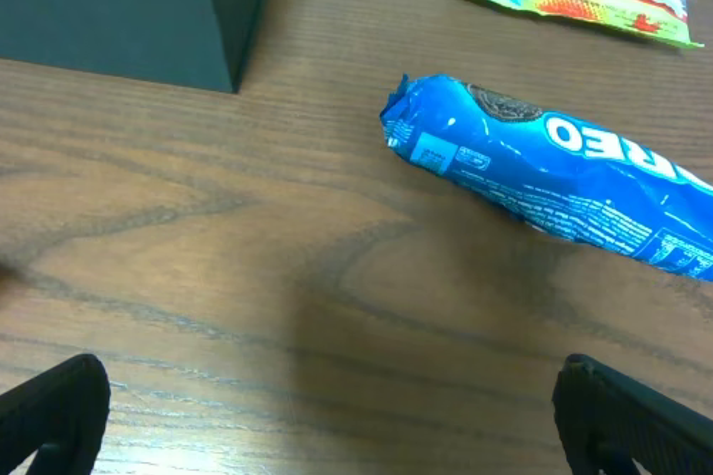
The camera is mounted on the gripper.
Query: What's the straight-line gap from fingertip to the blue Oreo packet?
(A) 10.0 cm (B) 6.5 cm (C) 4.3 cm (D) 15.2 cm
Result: (D) 15.2 cm
